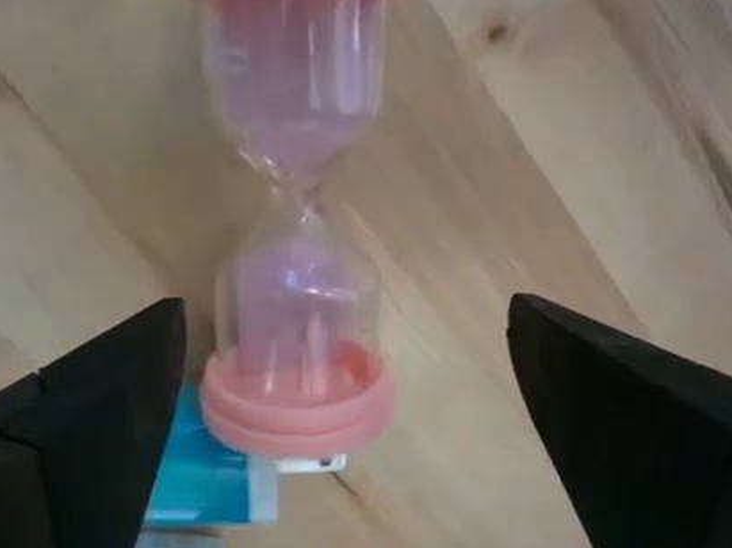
Measure the gap from the fingertips to the small teal block at (205, 481). Answer in m. No need to be exact. Return JSON.
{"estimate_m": 0.06}
